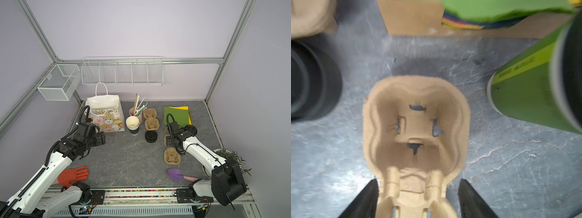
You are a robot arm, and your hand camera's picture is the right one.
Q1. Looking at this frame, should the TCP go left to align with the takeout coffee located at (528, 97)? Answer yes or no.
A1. No.

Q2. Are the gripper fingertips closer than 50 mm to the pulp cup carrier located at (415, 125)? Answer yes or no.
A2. No.

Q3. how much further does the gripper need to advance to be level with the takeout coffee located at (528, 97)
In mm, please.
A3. 35

